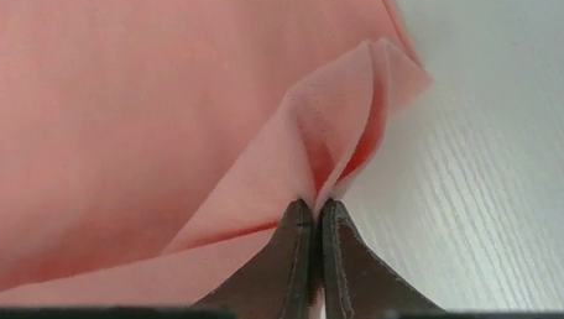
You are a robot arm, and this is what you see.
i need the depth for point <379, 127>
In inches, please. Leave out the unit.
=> 8
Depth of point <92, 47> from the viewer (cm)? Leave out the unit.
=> 24
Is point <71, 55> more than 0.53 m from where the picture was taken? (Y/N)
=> N.
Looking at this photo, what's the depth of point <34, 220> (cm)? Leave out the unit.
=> 25
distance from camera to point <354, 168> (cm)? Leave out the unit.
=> 18
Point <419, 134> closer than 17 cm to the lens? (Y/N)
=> N.
